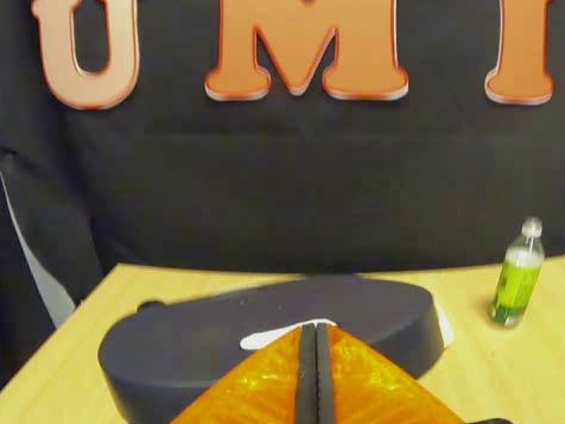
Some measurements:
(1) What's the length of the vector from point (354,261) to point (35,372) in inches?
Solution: The vector from point (354,261) to point (35,372) has a length of 26.1 inches.
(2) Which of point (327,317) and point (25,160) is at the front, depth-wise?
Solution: Of the two, point (327,317) and point (25,160), the one nearest the camera is point (327,317).
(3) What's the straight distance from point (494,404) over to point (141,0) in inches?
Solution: From point (494,404) to point (141,0) it is 37.5 inches.
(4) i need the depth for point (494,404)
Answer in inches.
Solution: The range from the camera to point (494,404) is 14.8 inches.
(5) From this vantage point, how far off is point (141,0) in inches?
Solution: The camera is separated from point (141,0) by 23.3 inches.
